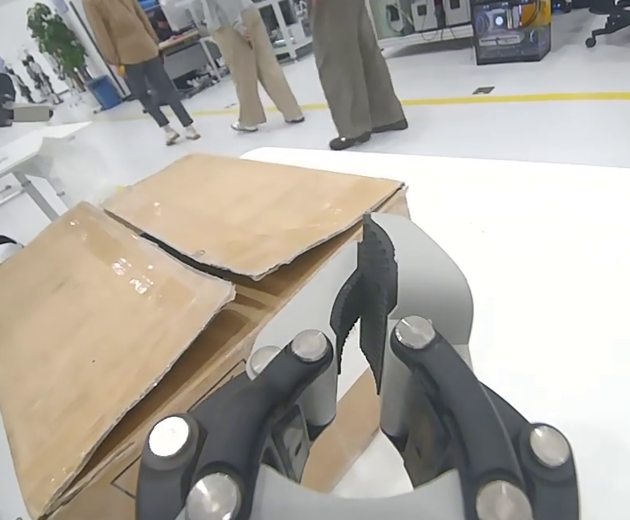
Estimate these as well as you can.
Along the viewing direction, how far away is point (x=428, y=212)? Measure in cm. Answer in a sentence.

The depth is 48.3 centimetres.

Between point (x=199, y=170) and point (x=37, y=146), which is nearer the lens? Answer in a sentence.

Point (x=199, y=170) sits closer.

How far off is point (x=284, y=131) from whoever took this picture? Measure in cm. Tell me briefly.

Approximately 276.5 centimetres.

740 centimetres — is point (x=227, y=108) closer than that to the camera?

Yes.

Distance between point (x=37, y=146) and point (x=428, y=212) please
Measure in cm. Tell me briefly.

Looks like 199.6 centimetres.

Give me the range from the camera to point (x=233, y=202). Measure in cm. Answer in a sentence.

I'd say 30.0 centimetres.

